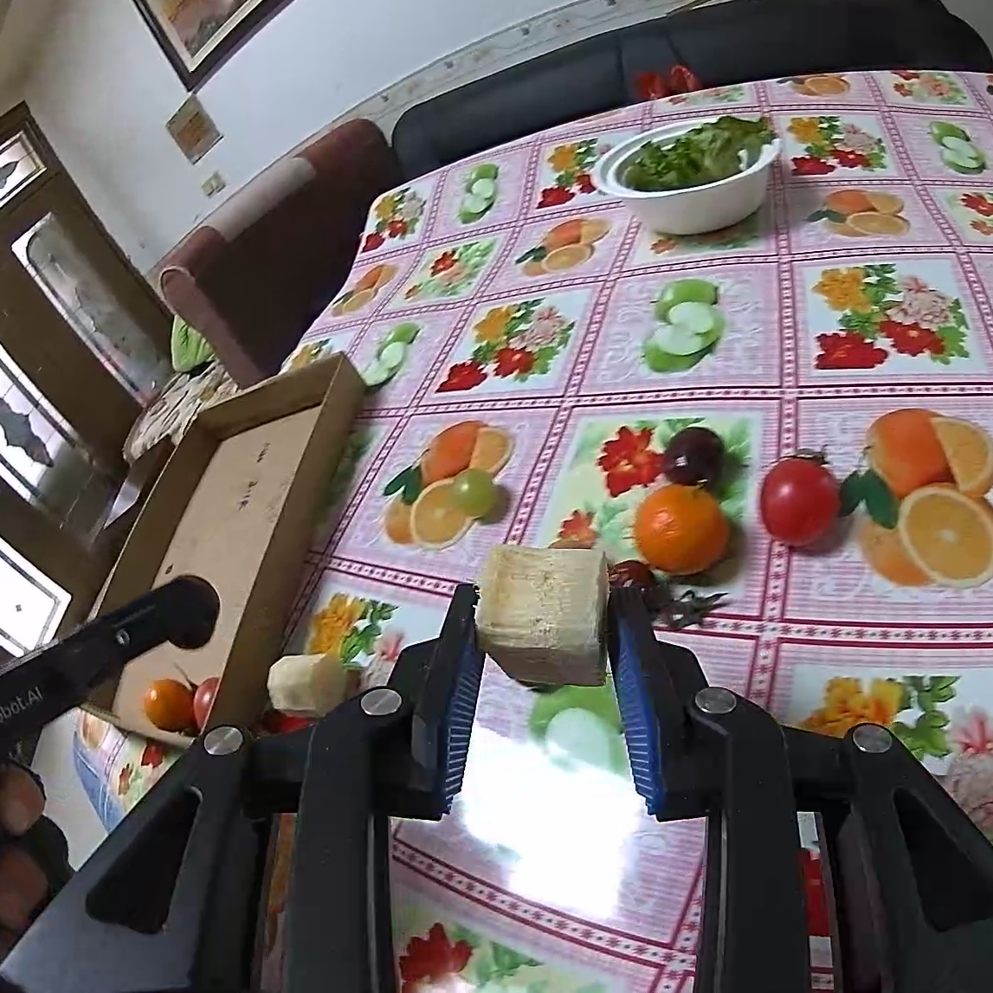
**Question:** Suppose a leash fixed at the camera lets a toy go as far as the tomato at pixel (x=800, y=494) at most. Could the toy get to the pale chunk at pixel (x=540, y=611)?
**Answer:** yes

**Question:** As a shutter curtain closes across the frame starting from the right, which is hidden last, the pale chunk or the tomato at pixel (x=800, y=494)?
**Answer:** the pale chunk

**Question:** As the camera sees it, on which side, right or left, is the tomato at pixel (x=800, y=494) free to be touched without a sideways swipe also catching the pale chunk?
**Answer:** right

